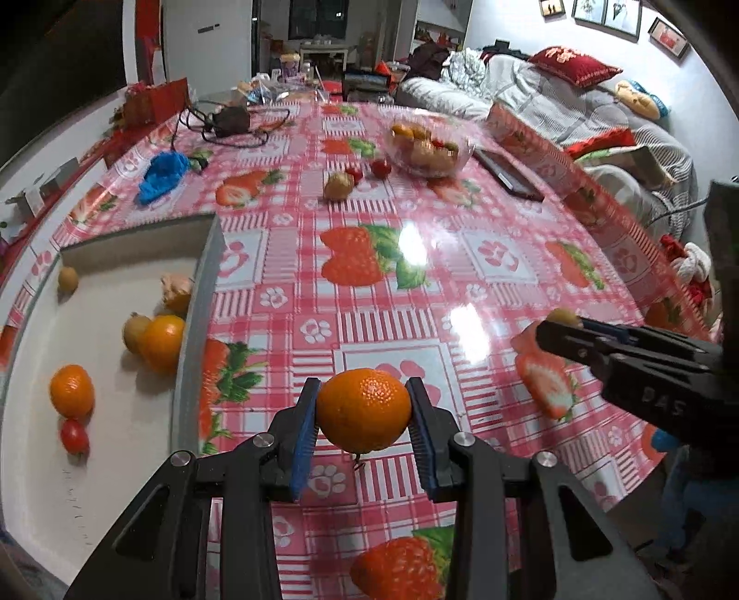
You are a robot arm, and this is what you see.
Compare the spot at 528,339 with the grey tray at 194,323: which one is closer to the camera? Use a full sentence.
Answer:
In this photo, of the spot at 528,339 and the grey tray at 194,323, the one closer to the camera is the grey tray at 194,323.
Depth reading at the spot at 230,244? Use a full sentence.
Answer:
The spot at 230,244 appears at a camera distance of 22.3 cm.
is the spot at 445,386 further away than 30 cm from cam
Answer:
no
